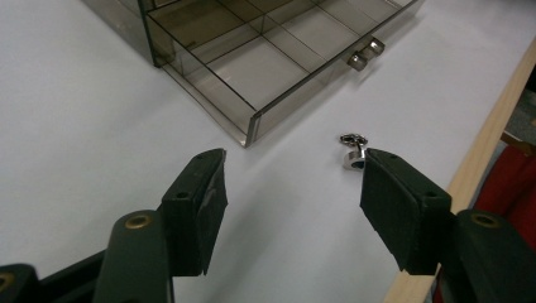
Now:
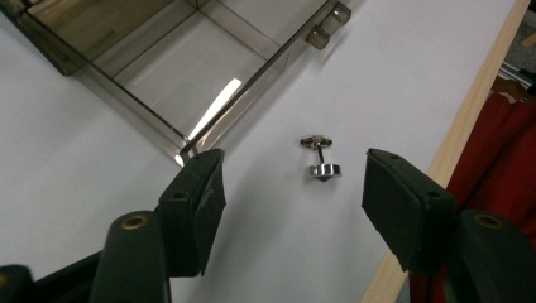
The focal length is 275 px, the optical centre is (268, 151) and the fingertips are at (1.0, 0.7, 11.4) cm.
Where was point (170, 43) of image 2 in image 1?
[237, 55]
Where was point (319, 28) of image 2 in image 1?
[359, 54]
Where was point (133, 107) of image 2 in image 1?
[207, 94]
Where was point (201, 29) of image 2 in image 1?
[262, 49]
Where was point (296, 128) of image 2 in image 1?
[336, 128]
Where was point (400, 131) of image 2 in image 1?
[425, 144]
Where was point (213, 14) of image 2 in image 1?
[273, 38]
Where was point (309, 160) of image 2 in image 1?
[347, 153]
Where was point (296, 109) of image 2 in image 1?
[336, 114]
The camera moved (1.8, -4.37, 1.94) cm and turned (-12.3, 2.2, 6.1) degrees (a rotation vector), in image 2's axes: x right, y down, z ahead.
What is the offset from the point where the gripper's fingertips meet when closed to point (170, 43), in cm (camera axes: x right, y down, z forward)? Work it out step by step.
Match in image 1: (237, 55)
Lens distortion: small
Without the rotation = (237, 55) rotated by (12.3, -2.2, -6.1) degrees = (208, -13)
Shift in y = -13 − 43 = -56 px
Pixels from centre = -13 − 151 = -164 px
Depth = (focal length × move down − pixels from centre × move ahead) ÷ shift = (275 × (-4.37) − (-164) × 1.94) ÷ (-56) = (-1201.75 − (-318.16)) ÷ (-56) = -883.59 ÷ (-56) = 15.8 cm
Right of the camera = (x − centre x) × depth ÷ focal length = (170 − 268) × 15.8 ÷ 275 = -5.6 cm
Down from the camera = (y − centre y) × depth ÷ focal length = (43 − 151) × 15.8 ÷ 275 = -6.2 cm
Offset = (right, down, depth) − fingertips = (-5.6, -6.2, 15.8) − (1.0, 0.7, 11.4) = (-6.6, -6.9, 4.4) cm
If I closed now, would that point be between the fingertips? no
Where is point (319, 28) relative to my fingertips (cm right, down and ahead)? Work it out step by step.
Match in image 1: (359, 54)
Lens distortion: small
Without the rotation = (359, 54) rotated by (12.3, -2.2, -6.1) degrees = (342, -27)
Shift in y = -27 − 28 = -55 px
Pixels from centre = -27 − 151 = -178 px
Depth = (focal length × move down − pixels from centre × move ahead) ÷ shift = (275 × (-4.37) − (-178) × 1.94) ÷ (-55) = (-1201.75 − (-345.32)) ÷ (-55) = -856.43 ÷ (-55) = 15.6 cm
Right of the camera = (x − centre x) × depth ÷ focal length = (319 − 268) × 15.6 ÷ 275 = 2.9 cm
Down from the camera = (y − centre y) × depth ÷ focal length = (28 − 151) × 15.6 ÷ 275 = -7.0 cm
Offset = (right, down, depth) − fingertips = (2.9, -7.0, 15.6) − (1.0, 0.7, 11.4) = (1.9, -7.7, 4.2) cm
If I closed now, would that point be between the fingertips? no
